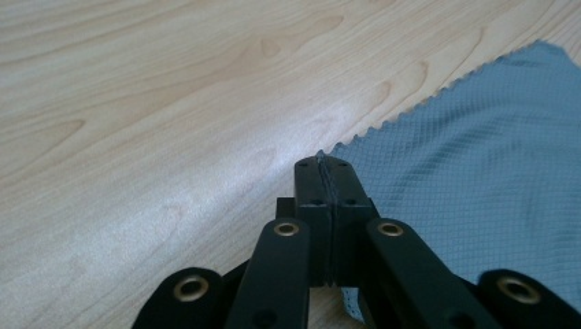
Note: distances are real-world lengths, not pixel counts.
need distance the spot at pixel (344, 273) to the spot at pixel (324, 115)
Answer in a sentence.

The vector from the spot at pixel (344, 273) to the spot at pixel (324, 115) has a length of 96 mm.

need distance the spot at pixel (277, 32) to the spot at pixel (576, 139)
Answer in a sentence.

The vector from the spot at pixel (277, 32) to the spot at pixel (576, 139) has a length of 189 mm.

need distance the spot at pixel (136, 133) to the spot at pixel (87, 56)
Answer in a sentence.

The vector from the spot at pixel (136, 133) to the spot at pixel (87, 56) has a length of 56 mm.

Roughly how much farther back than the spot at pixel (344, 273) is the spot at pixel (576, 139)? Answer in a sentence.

Seen from the camera, the spot at pixel (576, 139) lies further off than the spot at pixel (344, 273) by about 93 mm.

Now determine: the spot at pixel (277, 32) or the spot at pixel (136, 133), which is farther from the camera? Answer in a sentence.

Of the spot at pixel (277, 32) and the spot at pixel (136, 133), the one with the larger depth is the spot at pixel (277, 32).

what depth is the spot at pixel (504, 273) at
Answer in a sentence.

The spot at pixel (504, 273) has a depth from the camera of 60 mm.

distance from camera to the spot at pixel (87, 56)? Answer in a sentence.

The z-distance from the camera to the spot at pixel (87, 56) is 156 mm.

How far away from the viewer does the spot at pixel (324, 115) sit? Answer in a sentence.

The spot at pixel (324, 115) is at a depth of 160 mm.

